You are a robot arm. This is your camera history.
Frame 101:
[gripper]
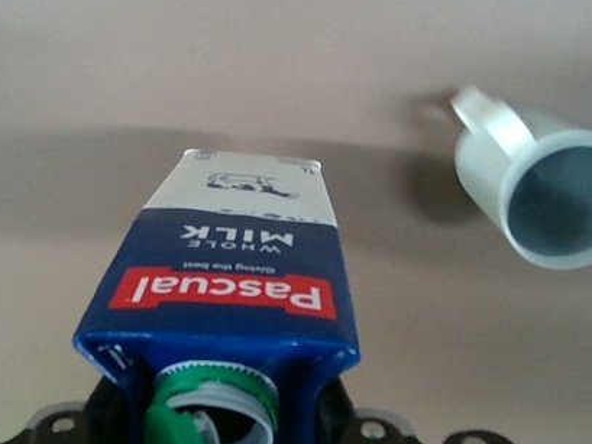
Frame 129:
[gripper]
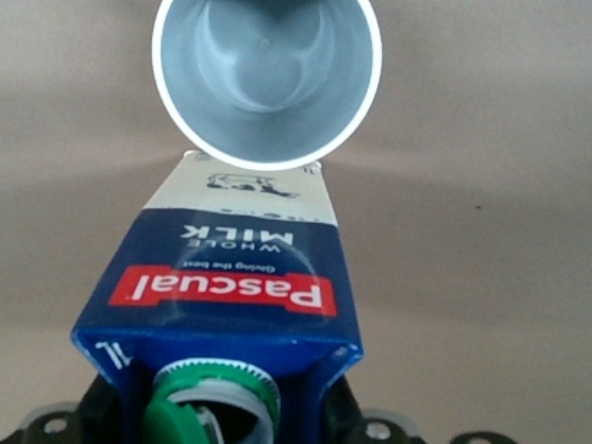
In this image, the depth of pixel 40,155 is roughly 298 mm.
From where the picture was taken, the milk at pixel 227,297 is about 145 mm away.
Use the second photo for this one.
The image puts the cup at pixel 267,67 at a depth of 285 mm.
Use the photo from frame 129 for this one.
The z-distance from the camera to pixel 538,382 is 366 mm.
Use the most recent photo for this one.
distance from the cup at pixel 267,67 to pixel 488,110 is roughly 121 mm
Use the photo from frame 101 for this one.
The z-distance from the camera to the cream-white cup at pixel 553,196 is 410 mm.
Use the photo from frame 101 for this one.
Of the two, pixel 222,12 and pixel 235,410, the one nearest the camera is pixel 235,410.
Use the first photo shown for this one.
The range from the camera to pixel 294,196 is 215 mm.
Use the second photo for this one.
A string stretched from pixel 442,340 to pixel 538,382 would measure 70 mm.
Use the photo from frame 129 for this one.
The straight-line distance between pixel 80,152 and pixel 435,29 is 199 mm.
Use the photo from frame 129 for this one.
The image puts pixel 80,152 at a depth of 299 mm.
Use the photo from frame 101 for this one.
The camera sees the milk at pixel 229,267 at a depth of 159 mm.
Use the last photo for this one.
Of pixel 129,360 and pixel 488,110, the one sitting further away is pixel 488,110.
